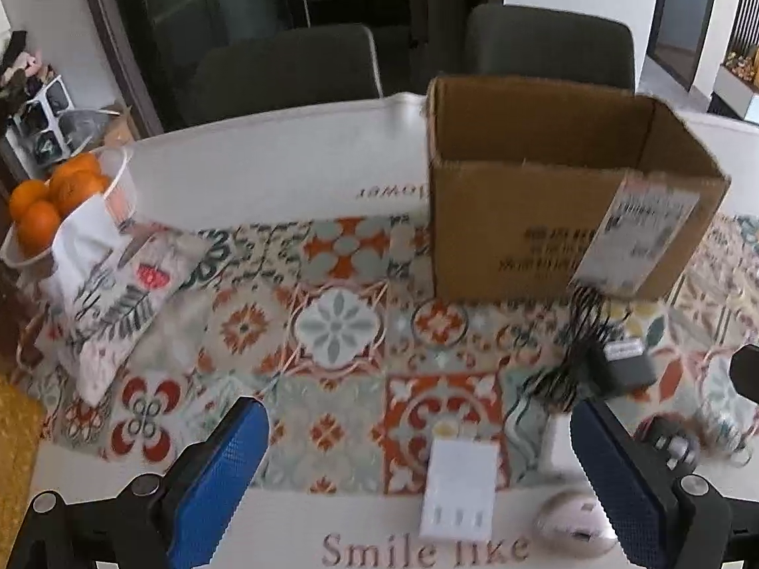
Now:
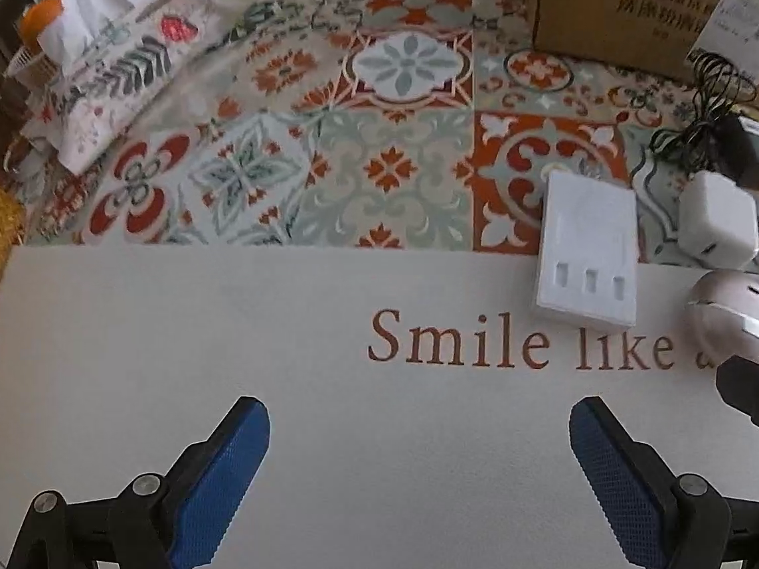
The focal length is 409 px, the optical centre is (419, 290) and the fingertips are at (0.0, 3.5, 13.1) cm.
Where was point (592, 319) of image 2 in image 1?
[459, 540]
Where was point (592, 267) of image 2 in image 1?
[459, 507]
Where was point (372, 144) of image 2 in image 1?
[313, 411]
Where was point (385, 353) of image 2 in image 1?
[332, 560]
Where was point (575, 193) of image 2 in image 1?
[450, 456]
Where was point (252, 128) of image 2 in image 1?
[226, 387]
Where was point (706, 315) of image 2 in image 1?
[545, 531]
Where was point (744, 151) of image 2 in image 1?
[607, 376]
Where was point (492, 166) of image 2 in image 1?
[397, 428]
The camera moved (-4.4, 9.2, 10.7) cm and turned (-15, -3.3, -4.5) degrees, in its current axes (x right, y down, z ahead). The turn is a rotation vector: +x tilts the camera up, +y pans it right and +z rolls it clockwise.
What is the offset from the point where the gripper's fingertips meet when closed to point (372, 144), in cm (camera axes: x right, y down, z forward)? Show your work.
Match in image 1: (313, 411)
Lens distortion: too large to triangulate
Depth ≈ 22.7 cm
Right of the camera ≈ -2.7 cm
Down from the camera ≈ -8.5 cm
Offset = (right, down, depth) - fingertips = (-2.7, -8.5, 22.7) - (0.0, 3.5, 13.1) = (-2.7, -12.0, 9.6) cm
Between the fingers? no
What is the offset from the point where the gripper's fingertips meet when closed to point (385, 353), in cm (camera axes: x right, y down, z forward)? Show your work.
Match in image 1: (332, 560)
Lens distortion: too large to triangulate
Depth ≈ 18.0 cm
Right of the camera = (x - centre x) · depth / focal length = (385 - 419) · 18.0 / 409 = -1.5 cm
Down from the camera = (y - centre y) · depth / focal length = (353 - 290) · 18.0 / 409 = 2.8 cm
Offset = (right, down, depth) - fingertips = (-1.5, 2.8, 18.0) - (0.0, 3.5, 13.1) = (-1.5, -0.7, 4.9) cm
Between the fingers? no
